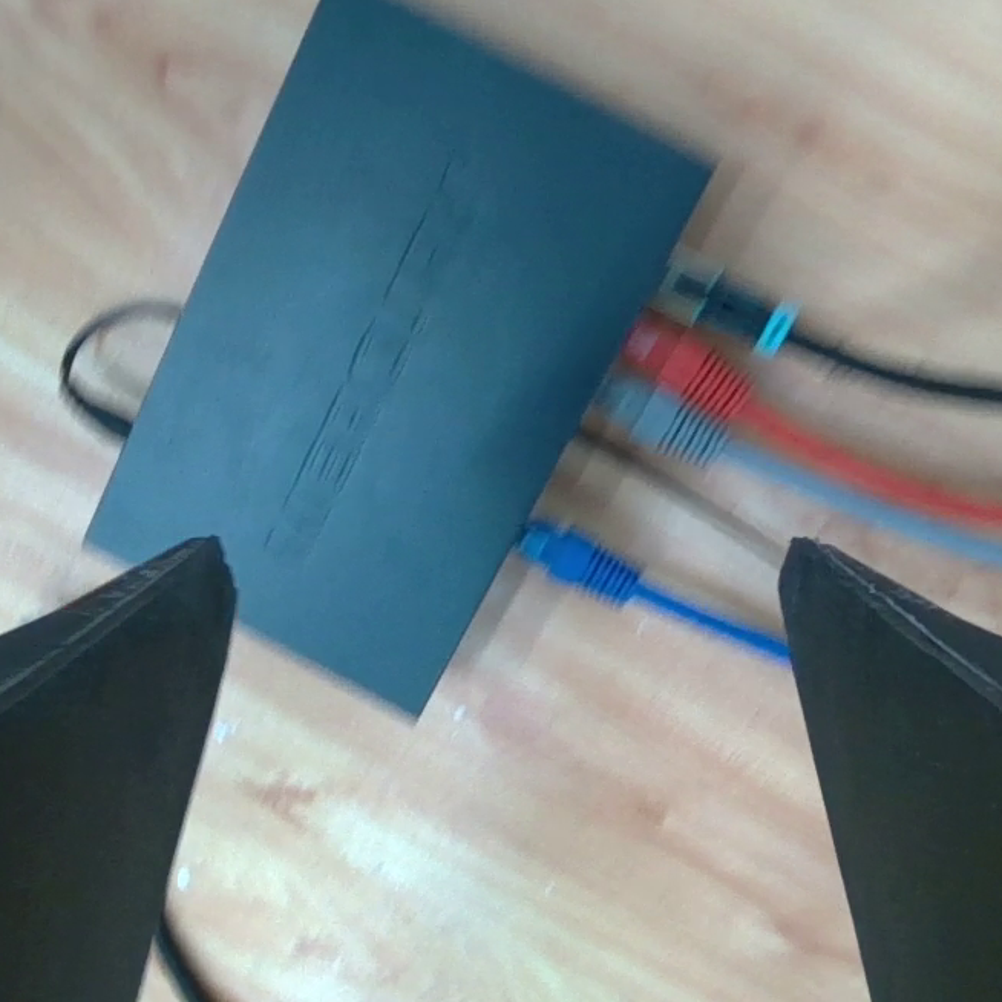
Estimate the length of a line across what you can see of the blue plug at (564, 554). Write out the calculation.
Real size ≈ 3.4 cm
Edges: (522, 533), (637, 591)
Apparent size = √((637 − 522)² + (591 − 533)²) = 129 px
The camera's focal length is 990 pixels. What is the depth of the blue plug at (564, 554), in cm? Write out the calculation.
Depth = focal length × real size / apparent size = 990 × 3.4 / 129 = 26.1 cm
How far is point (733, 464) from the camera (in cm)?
26.6
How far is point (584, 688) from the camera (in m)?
0.283
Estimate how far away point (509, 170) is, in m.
0.229
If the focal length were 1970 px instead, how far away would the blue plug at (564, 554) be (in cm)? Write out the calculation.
Depth = focal length × real size / apparent size = 1970 × 3.4 / 129 = 51.9 cm
